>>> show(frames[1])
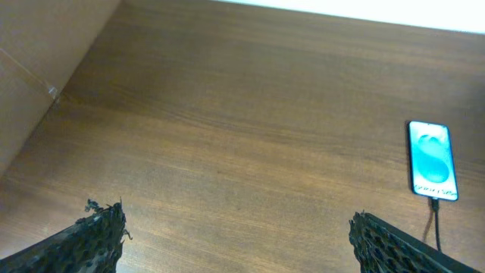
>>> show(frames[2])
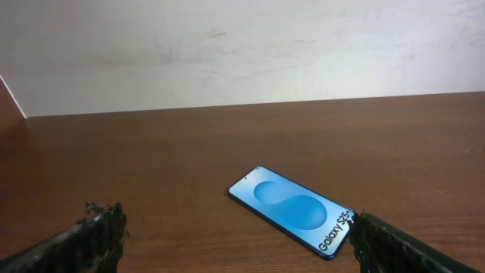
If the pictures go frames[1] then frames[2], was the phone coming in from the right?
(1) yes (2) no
(1) yes

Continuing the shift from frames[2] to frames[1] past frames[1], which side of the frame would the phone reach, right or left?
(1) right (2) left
(1) right

